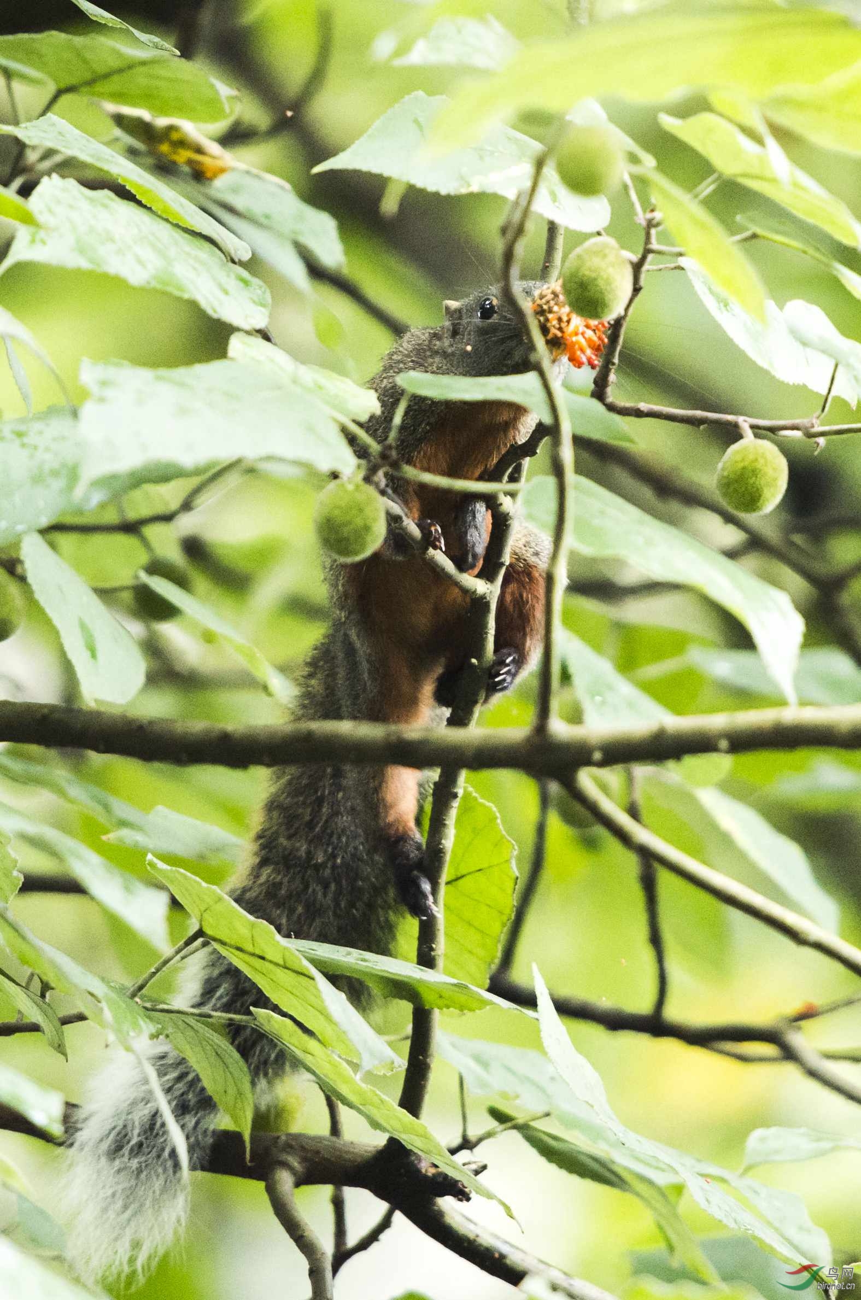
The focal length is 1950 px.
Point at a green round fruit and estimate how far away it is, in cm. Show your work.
Position in the image: (597, 280)
Opposite edges: (595, 320), (599, 235)
Size in the image = √((599 - 595)² + (320 - 235)²) = 85 px
True size ≈ 2.9 cm
Depth = focal length × true size / size in the image = 1950 × 2.9 / 85 = 66.5 cm
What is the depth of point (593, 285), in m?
0.66
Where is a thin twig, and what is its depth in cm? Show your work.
Position in the image: (554, 431)
Opposite edges: (549, 721), (560, 124)
Size in the image = √((560 - 549)² + (721 - 124)²) = 597 px
True size ≈ 18.3 cm
Depth = focal length × true size / size in the image = 1950 × 18.3 / 597 = 59.8 cm
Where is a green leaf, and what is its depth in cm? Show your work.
Position in the image: (464, 164)
Opposite edges: (363, 135), (608, 205)
Size in the image = √((608 - 363)² + (205 - 135)²) = 255 px
True size ≈ 8.8 cm
Depth = focal length × true size / size in the image = 1950 × 8.8 / 255 = 67.3 cm
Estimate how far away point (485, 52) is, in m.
0.63
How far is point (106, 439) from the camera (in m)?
0.54
